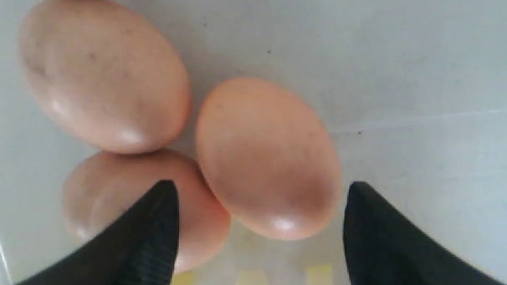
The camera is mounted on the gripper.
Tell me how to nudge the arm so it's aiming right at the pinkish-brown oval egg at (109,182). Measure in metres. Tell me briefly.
0.05 m to the left and 0.00 m up, then it's aligned.
